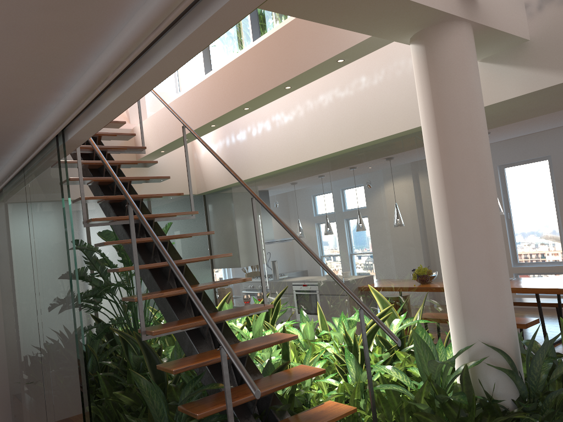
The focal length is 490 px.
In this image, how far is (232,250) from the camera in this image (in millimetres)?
5967

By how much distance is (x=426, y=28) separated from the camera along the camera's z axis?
8.37 ft

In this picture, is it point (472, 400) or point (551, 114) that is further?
point (551, 114)

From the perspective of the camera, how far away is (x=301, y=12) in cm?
220

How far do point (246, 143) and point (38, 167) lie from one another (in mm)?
2563

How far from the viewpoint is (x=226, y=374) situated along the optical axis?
189cm

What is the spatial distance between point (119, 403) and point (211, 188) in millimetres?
3273

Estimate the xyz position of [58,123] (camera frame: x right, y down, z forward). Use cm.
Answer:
(-111, -44, 243)

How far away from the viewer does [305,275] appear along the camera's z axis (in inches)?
194

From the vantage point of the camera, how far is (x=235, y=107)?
13.5 ft

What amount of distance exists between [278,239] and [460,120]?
301cm

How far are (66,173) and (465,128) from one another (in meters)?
2.17

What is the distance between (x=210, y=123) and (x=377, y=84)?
156 centimetres

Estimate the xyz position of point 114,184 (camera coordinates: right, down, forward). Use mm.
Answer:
(-1260, -201, 3680)

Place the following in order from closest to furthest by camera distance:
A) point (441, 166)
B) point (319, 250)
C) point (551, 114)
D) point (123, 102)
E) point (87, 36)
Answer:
point (87, 36) < point (123, 102) < point (441, 166) < point (319, 250) < point (551, 114)

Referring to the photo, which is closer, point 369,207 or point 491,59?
point 491,59

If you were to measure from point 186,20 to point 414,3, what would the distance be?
3.86ft

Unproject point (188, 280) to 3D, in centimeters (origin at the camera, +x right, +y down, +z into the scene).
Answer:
(-59, 44, 311)

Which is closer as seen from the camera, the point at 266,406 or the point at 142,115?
the point at 266,406

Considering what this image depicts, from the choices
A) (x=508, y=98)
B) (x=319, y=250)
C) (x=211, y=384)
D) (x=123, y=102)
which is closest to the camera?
(x=123, y=102)

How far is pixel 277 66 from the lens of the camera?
11.9 feet

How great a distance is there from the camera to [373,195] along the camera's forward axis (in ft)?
13.7

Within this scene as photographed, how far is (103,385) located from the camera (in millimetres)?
3337
